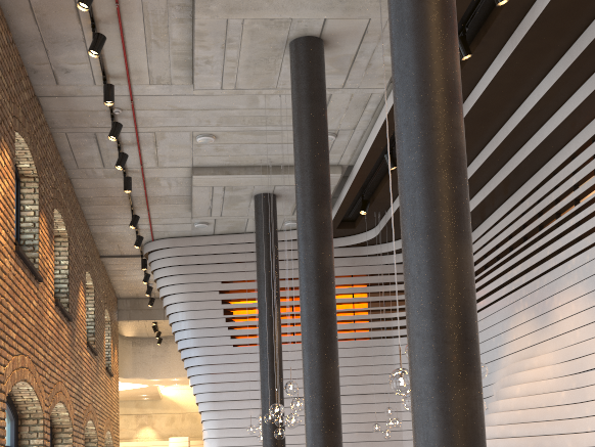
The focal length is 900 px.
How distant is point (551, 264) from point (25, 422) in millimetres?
7038

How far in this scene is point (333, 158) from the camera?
14050 millimetres

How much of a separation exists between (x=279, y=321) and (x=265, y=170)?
2439 millimetres

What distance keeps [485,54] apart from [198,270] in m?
8.77

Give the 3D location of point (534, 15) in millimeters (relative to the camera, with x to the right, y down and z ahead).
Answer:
(2322, -2018, 9474)

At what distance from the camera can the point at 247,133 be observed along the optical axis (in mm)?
12898

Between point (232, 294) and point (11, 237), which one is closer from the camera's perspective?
point (11, 237)

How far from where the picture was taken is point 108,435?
20.4m

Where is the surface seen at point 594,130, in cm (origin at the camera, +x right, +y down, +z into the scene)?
(344, -105, 1103)

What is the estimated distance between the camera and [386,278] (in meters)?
17.7

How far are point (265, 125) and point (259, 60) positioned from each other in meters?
2.23

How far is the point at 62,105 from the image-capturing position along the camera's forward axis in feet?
38.2

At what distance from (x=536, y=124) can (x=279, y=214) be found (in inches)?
227

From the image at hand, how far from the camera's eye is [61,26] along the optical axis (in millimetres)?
9702

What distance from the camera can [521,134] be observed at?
11956 mm

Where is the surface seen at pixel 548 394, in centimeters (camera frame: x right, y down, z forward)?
(320, 218, 1158)

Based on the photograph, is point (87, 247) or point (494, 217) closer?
point (494, 217)

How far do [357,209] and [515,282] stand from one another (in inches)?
158

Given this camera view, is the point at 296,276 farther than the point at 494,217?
Yes

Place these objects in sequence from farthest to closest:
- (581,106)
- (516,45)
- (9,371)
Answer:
(581,106)
(516,45)
(9,371)

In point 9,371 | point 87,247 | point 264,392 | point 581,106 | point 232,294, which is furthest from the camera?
point 232,294

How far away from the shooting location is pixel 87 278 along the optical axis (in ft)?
56.5

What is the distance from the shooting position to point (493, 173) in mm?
13389
